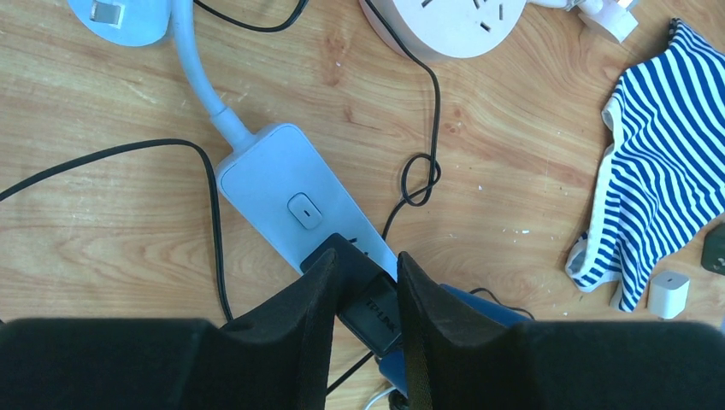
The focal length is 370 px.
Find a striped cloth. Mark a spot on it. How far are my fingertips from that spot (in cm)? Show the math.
Where the fingertips would meet: pixel (367, 255), depth ~ 14.9 cm
Striped cloth: pixel (660, 179), depth ~ 35.3 cm
Forward = object depth - fingertip depth = 35.3 - 14.9 = 20.4 cm
Right of the fingertips ~ 28.3 cm
Down from the fingertips ~ -4.7 cm
Straight-line distance = sqrt(forward**2 + right**2 + down**2) = sqrt(20.4**2 + 28.3**2 + (-4.7)**2) = 35.2 cm
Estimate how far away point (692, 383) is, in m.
0.03
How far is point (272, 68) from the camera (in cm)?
17.8
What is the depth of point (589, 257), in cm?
32.3
